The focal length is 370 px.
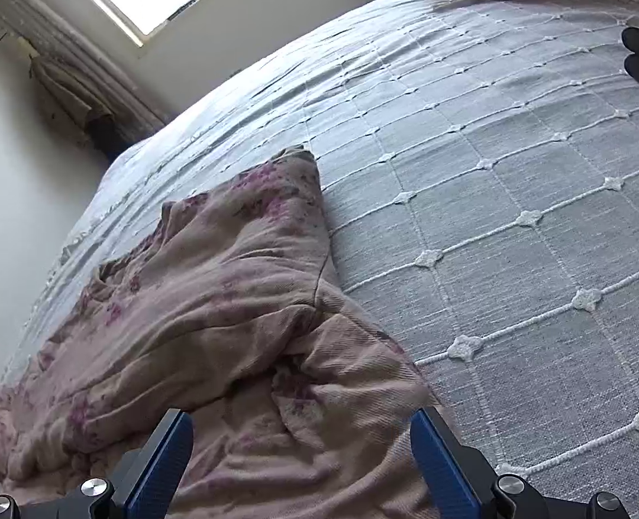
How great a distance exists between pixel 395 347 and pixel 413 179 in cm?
17.1

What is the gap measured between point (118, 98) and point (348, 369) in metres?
2.37

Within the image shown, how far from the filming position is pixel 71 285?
0.67 m

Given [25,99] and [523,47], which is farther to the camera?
[25,99]

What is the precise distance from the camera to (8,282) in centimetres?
123.1

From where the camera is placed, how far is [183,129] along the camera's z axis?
39.97 inches

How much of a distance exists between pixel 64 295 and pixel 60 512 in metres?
0.78

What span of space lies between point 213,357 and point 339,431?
8.9cm

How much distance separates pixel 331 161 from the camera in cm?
37.2

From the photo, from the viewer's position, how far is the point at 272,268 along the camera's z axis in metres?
0.21

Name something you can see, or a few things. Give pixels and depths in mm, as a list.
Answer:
- bed (568, 233): 178 mm
- jacket (231, 316): 198 mm

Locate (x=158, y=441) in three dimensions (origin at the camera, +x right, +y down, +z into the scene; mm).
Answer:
(-45, 49, 86)

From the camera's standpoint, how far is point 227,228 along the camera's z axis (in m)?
0.29

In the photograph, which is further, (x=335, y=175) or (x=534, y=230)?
(x=335, y=175)

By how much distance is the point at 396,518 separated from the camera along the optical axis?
0.10 meters

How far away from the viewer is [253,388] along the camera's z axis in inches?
7.38

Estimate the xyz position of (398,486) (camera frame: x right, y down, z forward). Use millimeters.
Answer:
(30, 80, 111)
